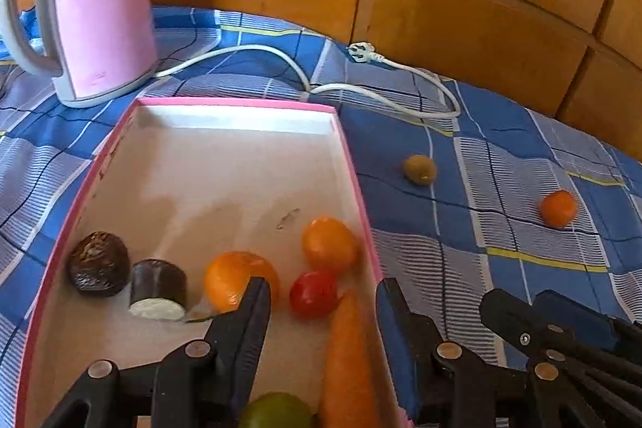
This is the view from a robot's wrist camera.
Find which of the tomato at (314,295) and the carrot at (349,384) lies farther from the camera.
the tomato
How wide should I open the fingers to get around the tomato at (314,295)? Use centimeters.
2.5 cm
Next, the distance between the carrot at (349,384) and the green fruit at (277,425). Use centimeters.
3.9 cm
